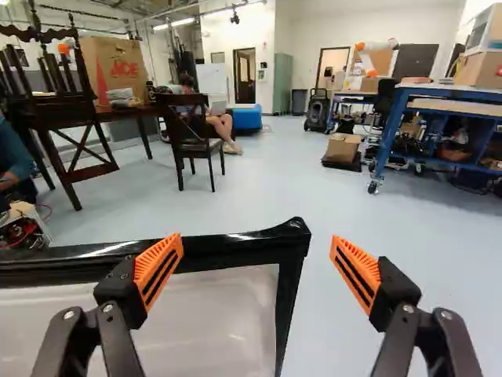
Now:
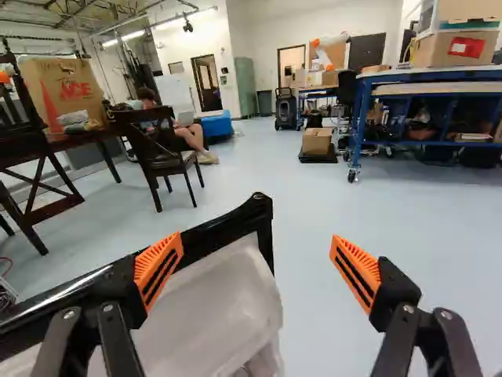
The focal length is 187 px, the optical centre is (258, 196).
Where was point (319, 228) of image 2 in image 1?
[327, 232]
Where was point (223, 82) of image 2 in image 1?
[260, 77]
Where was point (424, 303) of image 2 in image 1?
hidden
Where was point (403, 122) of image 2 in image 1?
[438, 139]
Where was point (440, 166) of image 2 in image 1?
[471, 193]
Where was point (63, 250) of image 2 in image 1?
[94, 210]
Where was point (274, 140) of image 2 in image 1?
[301, 140]
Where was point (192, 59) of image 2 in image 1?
[234, 50]
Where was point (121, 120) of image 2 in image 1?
[160, 102]
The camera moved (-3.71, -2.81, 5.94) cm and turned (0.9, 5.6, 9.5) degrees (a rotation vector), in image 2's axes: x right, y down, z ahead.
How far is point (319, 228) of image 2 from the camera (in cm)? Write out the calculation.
In image 1: (327, 232)
Lens distortion: small
Corrected for the turn = (327, 232) rotated by (-0.9, -5.6, -9.5) degrees = (312, 224)
Parallax in x = 312 - 319 = -7 px, too small to triangulate
Estimated depth ~ 140.9 cm
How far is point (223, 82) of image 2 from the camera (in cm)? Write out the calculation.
In image 1: (260, 77)
Lens distortion: small
Corrected for the turn = (260, 77) rotated by (-0.9, -5.6, -9.5) degrees = (222, 83)
Parallax in x = 222 - 223 = -1 px, too small to triangulate
Estimated depth ~ 602.4 cm
